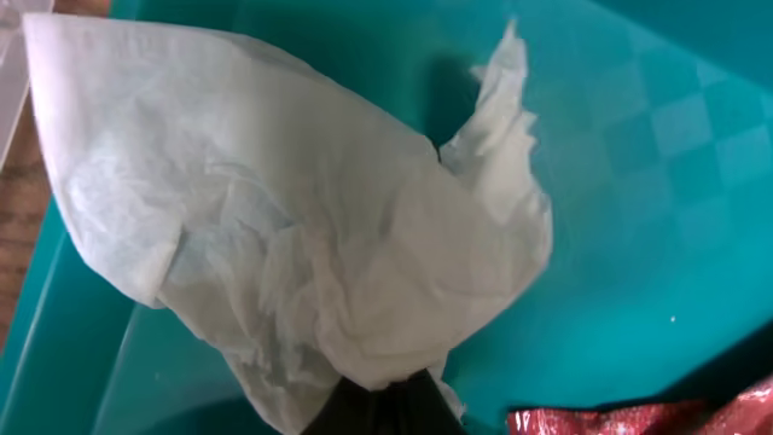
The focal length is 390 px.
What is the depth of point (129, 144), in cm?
8.1
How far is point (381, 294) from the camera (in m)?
0.09
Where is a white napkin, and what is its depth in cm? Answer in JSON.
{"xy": [263, 207], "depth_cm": 8.7}
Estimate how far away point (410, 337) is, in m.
0.09
